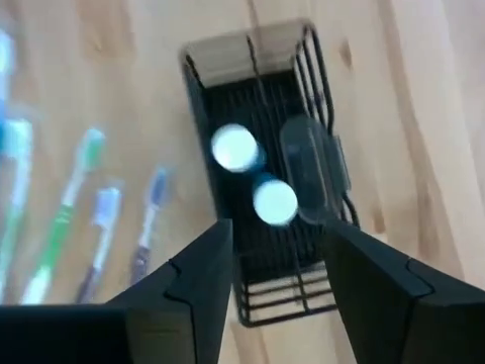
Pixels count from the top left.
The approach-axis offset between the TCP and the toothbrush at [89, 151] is 16.1 centimetres.
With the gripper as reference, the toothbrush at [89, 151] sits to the left.
